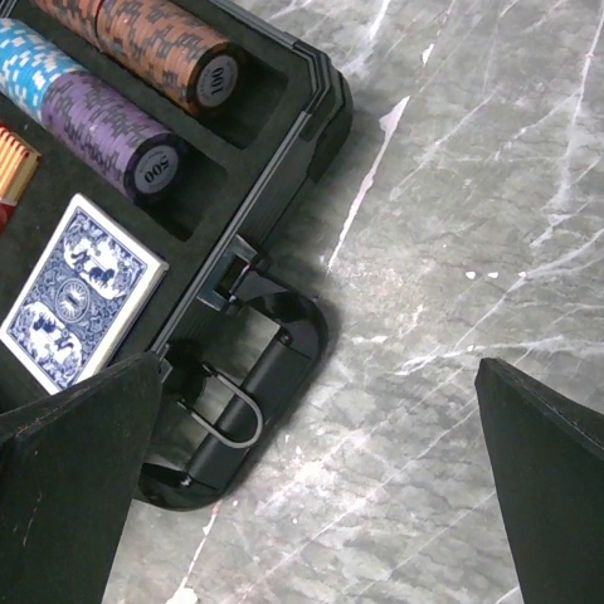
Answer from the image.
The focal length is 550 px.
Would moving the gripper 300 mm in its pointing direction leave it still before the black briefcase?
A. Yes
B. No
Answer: B.
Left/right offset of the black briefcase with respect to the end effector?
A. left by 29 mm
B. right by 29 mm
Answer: A.
